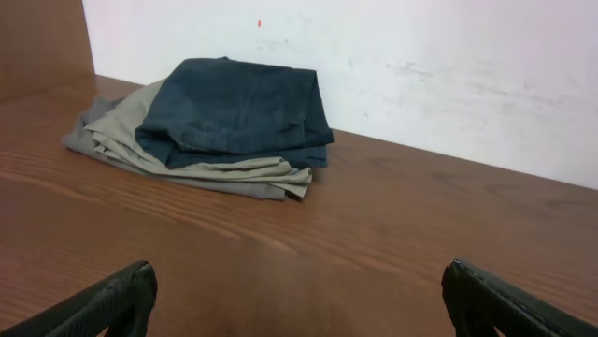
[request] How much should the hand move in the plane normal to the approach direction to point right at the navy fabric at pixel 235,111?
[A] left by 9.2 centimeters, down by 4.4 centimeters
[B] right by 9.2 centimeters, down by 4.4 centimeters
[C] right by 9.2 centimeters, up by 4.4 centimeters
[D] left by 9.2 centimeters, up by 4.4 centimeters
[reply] [A]
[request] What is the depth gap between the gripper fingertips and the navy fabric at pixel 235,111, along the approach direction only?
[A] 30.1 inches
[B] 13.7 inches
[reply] [B]
